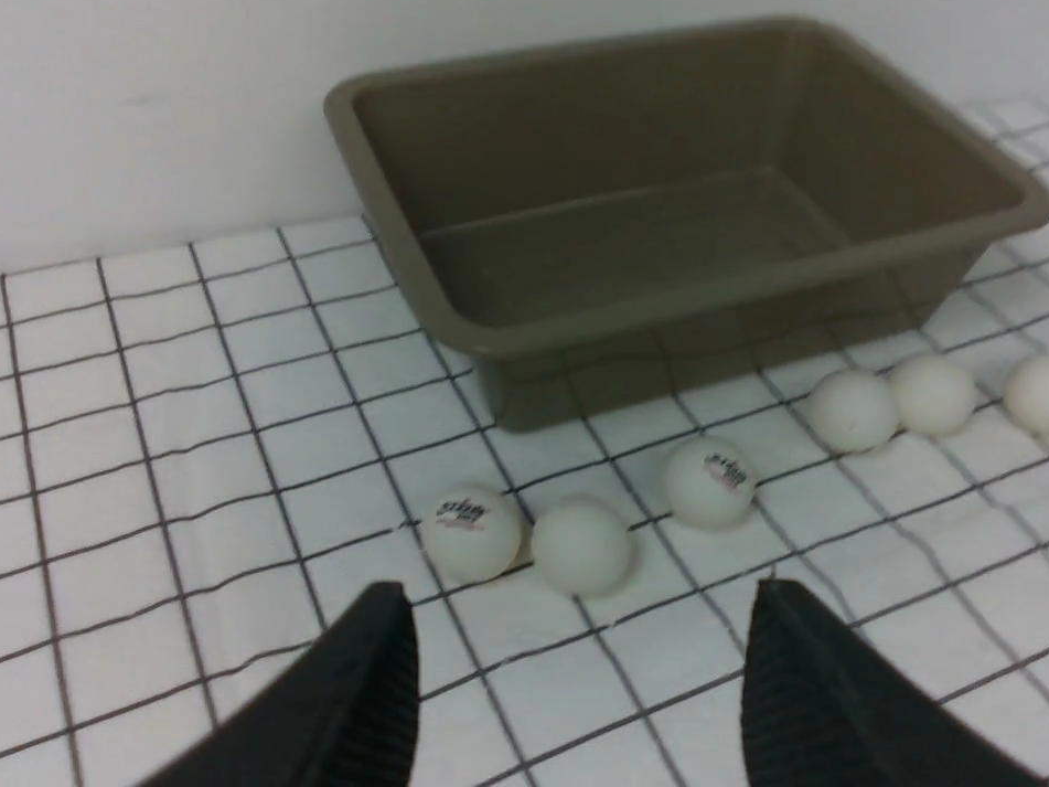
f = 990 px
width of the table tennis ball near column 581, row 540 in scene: 3.8cm
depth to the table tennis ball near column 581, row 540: 37.6cm
